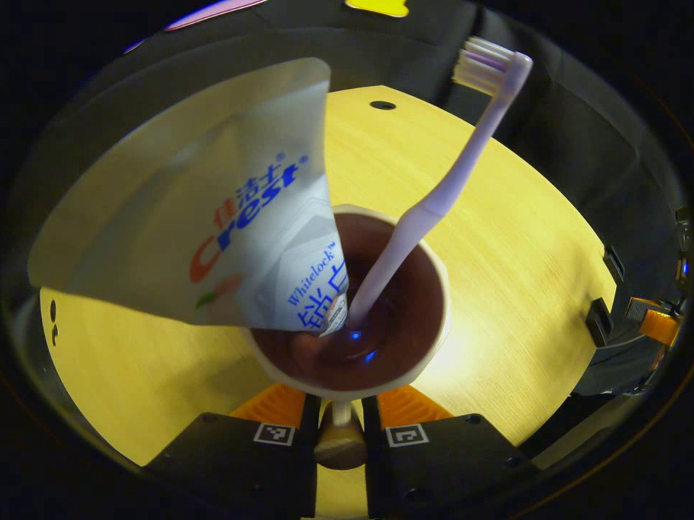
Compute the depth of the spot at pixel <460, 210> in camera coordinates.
Somewhere near 25.0 centimetres.
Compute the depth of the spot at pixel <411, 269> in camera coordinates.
Somewhere near 10.1 centimetres.
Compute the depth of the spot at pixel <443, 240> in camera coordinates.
Somewhere near 23.1 centimetres.
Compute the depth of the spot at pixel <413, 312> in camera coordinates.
Somewhere near 10.4 centimetres.
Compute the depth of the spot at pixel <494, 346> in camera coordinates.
Somewhere near 18.1 centimetres.
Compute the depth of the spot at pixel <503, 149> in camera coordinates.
Somewhere near 32.5 centimetres.
